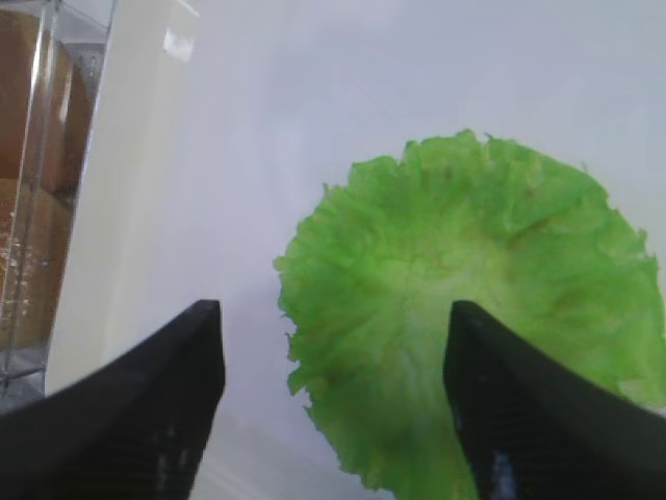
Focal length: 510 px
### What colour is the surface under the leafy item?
White or pale grey

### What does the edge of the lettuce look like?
Its edge is ruffled and uneven.

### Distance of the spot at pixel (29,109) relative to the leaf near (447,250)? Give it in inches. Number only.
8.2

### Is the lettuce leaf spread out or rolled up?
Spread out

